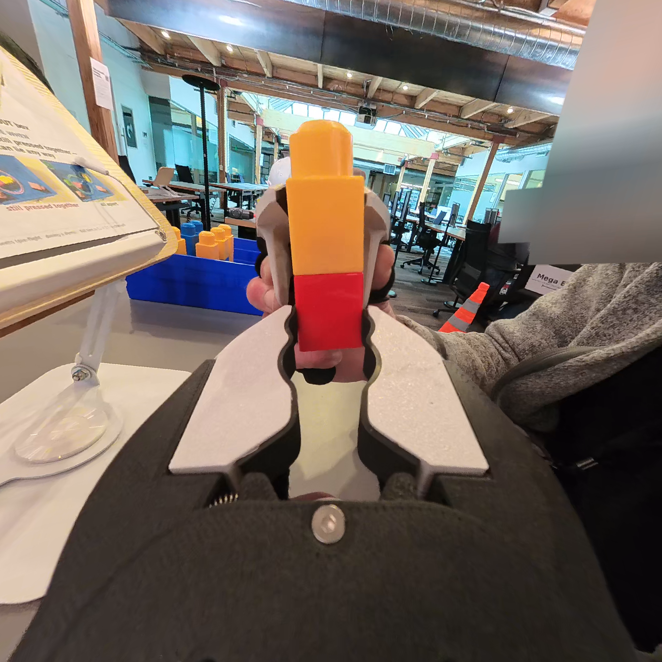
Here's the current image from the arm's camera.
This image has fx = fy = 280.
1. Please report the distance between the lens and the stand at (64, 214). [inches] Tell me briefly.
The stand at (64, 214) has a depth from the camera of 8.3 inches.
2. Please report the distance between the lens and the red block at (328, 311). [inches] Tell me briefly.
The red block at (328, 311) has a depth from the camera of 5.0 inches.
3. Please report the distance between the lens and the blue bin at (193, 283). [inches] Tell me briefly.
The blue bin at (193, 283) has a depth from the camera of 19.8 inches.
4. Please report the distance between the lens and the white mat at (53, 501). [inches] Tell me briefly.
The white mat at (53, 501) has a depth from the camera of 8.2 inches.
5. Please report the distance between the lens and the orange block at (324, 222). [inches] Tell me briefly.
The orange block at (324, 222) has a depth from the camera of 4.5 inches.
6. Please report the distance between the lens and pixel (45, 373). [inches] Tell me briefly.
Pixel (45, 373) has a depth from the camera of 12.6 inches.
